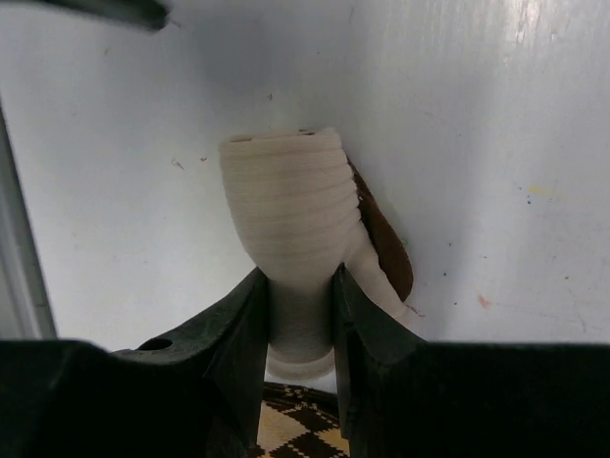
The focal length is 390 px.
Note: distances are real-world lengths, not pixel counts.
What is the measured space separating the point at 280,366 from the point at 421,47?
0.120 metres

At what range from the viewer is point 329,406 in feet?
0.618

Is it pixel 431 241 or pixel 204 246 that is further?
pixel 204 246

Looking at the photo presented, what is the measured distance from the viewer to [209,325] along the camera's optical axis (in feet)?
0.291

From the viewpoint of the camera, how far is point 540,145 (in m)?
0.126

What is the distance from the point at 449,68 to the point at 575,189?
0.059 meters

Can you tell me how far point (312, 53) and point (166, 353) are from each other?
11.8cm

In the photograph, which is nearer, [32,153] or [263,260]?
[263,260]

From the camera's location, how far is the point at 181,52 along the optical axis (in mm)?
161

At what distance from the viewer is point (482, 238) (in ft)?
0.468

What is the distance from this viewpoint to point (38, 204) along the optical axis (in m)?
0.222

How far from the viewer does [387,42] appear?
13.2cm

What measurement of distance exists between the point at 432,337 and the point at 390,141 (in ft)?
0.279

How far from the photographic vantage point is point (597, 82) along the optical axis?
0.115m

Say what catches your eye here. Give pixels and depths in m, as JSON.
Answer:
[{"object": "rolled cream-and-brown sock", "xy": [288, 203], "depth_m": 0.118}]

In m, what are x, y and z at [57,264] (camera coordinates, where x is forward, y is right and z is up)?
(0.234, -0.149, -0.021)

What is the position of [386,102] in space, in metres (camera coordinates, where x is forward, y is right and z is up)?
(0.139, 0.030, 0.046)
